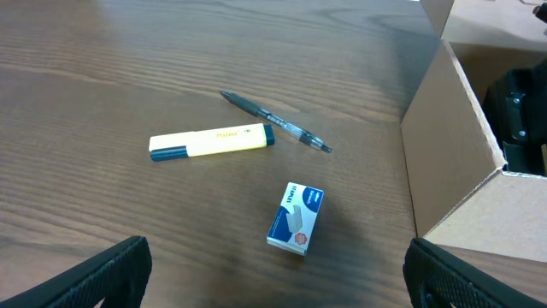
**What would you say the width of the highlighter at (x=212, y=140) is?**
approximately 2.4 cm

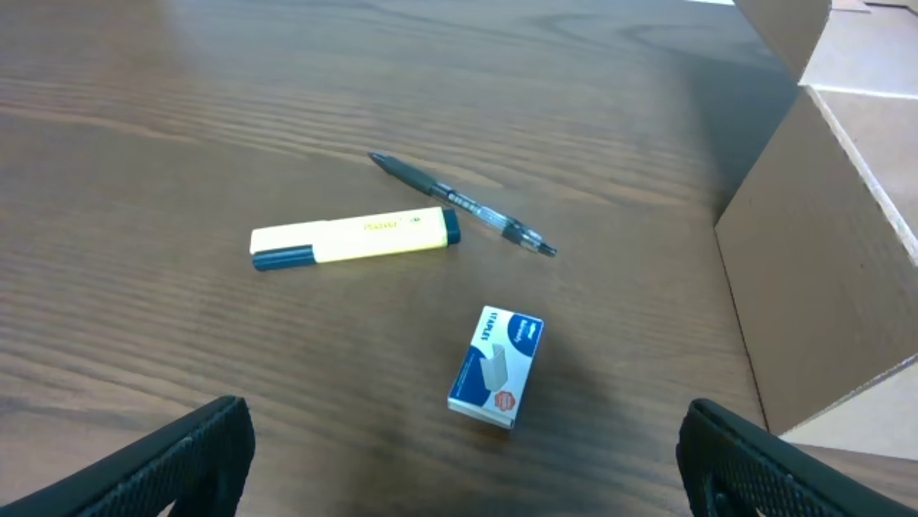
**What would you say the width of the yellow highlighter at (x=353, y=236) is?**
approximately 2.3 cm

